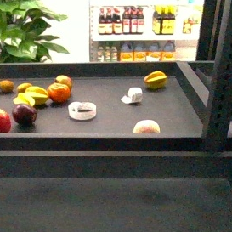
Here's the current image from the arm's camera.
The point at 48,94 — depth? 131.0cm
What is the depth value of the point at 66,198? 79.2cm
how far away is the point at 48,94 from the point at 39,117 15.6cm
How far into the scene is the point at 39,117, counting from the camera? 118.4cm
Guess how far the point at 182,198 is from the lens. 80.9cm
